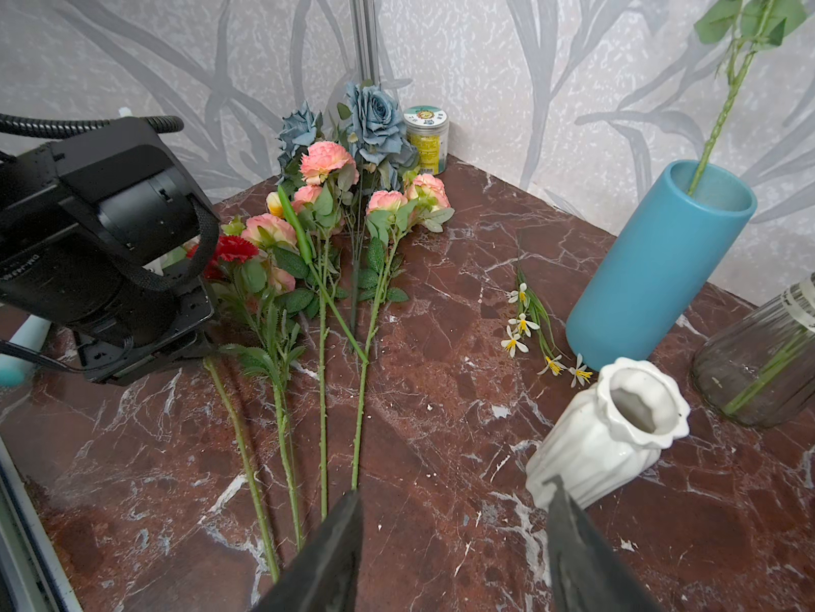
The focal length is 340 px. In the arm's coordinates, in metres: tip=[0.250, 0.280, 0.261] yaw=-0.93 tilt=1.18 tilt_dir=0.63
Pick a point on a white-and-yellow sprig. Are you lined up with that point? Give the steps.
White-and-yellow sprig: at (510, 345)
Going straight down, the gripper lands at: (446, 588)
Offset right in the picture ≈ 0.073 m
Offset up in the picture ≈ 0.222 m
Picture right, in the arm's axes = (cos(yaw), sin(yaw)) = (cos(-0.93), sin(-0.93)) = (0.598, -0.802)
Picture up, in the arm's axes = (-sin(yaw), cos(yaw)) = (0.802, 0.598)
Move = offset right * picture right + offset up * picture up = 0.073 * (0.598, -0.802) + 0.222 * (0.802, 0.598) = (0.222, 0.074) m
New position = tip + move = (0.250, 0.280) + (0.222, 0.074) = (0.472, 0.354) m
Length of the move = sqrt(0.222^2 + 0.074^2) = 0.234 m
Lined up (within 0.02 m)? 0.234 >= 0.02, so no
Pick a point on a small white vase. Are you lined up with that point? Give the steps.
Small white vase: at (622, 419)
Going straight down, the gripper lands at: (446, 588)
Offset right in the picture ≈ 0.095 m
Offset up in the picture ≈ 0.059 m
Picture right, in the arm's axes = (cos(yaw), sin(yaw)) = (cos(-0.93), sin(-0.93)) = (0.598, -0.802)
Picture up, in the arm's axes = (-sin(yaw), cos(yaw)) = (0.802, 0.598)
Move = offset right * picture right + offset up * picture up = 0.095 * (0.598, -0.802) + 0.059 * (0.802, 0.598) = (0.104, -0.041) m
New position = tip + move = (0.250, 0.280) + (0.104, -0.041) = (0.354, 0.239) m
Length of the move = sqrt(0.104^2 + (-0.041)^2) = 0.112 m
Lined up (within 0.02 m)? 0.112 >= 0.02, so no
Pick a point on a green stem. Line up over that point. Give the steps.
Green stem: at (232, 413)
Going straight down, the gripper lands at: (446, 588)
Offset right in the picture ≈ -0.227 m
Offset up in the picture ≈ 0.132 m
Picture right, in the arm's axes = (cos(yaw), sin(yaw)) = (cos(-0.93), sin(-0.93)) = (0.598, -0.802)
Picture up, in the arm's axes = (-sin(yaw), cos(yaw)) = (0.802, 0.598)
Move = offset right * picture right + offset up * picture up = -0.227 * (0.598, -0.802) + 0.132 * (0.802, 0.598) = (-0.030, 0.261) m
New position = tip + move = (0.250, 0.280) + (-0.030, 0.261) = (0.220, 0.541) m
Length of the move = sqrt((-0.030)^2 + 0.261^2) = 0.263 m
Lined up already (within 0.02 m)? 0.263 >= 0.02, so no
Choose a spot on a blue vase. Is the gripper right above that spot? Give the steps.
Blue vase: at (680, 232)
Going straight down, the gripper lands at: (446, 588)
Offset right in the picture ≈ 0.180 m
Offset up in the picture ≈ 0.200 m
Picture right, in the arm's axes = (cos(yaw), sin(yaw)) = (cos(-0.93), sin(-0.93)) = (0.598, -0.802)
Picture up, in the arm's axes = (-sin(yaw), cos(yaw)) = (0.802, 0.598)
Move = offset right * picture right + offset up * picture up = 0.180 * (0.598, -0.802) + 0.200 * (0.802, 0.598) = (0.268, -0.025) m
New position = tip + move = (0.250, 0.280) + (0.268, -0.025) = (0.518, 0.255) m
Length of the move = sqrt(0.268^2 + (-0.025)^2) = 0.269 m
Lined up (within 0.02 m)? 0.269 >= 0.02, so no
